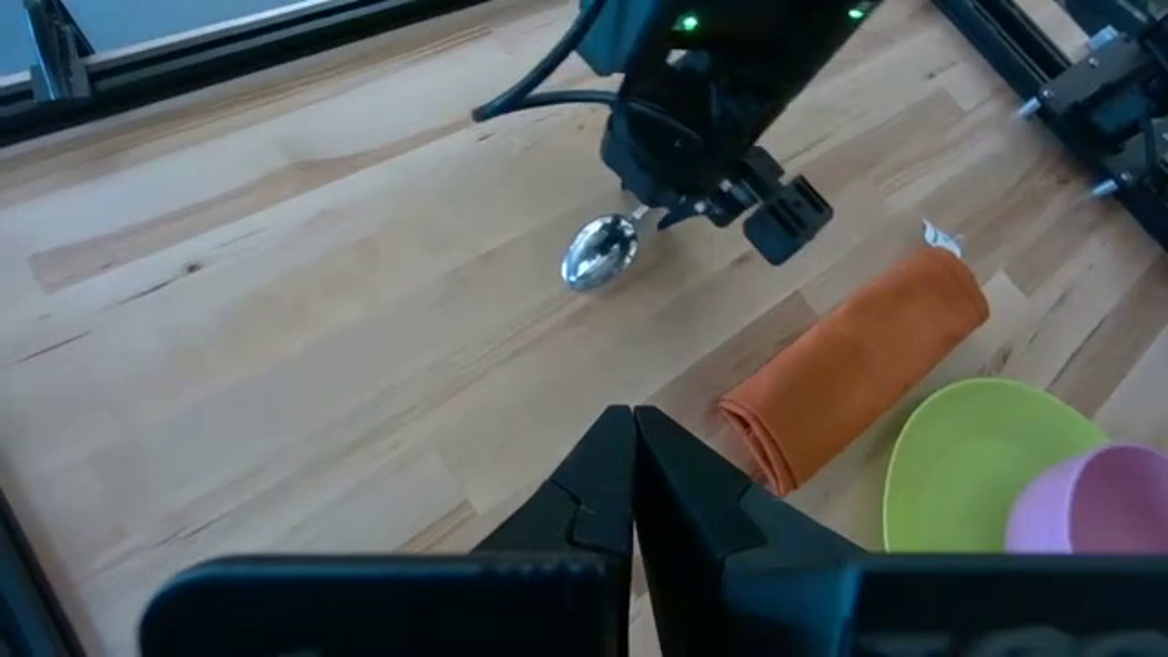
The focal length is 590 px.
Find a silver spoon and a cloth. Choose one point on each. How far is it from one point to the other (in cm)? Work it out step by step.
Silver spoon: pixel (606, 245), depth ≈ 39.9 cm
Cloth: pixel (800, 409), depth ≈ 37.6 cm
Difference in the image plane ≈ 16.3 cm
Depth difference = 39.9 − 37.6 = 2.3 cm
Total distance = √(difference in the image plane² + depth difference²) = √(16.3² + 2.3²) = 16.5 cm
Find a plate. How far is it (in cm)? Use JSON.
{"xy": [991, 429], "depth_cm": 43.9}
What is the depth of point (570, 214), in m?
0.412
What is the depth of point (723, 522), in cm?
6.4
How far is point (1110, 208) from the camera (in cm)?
58.9
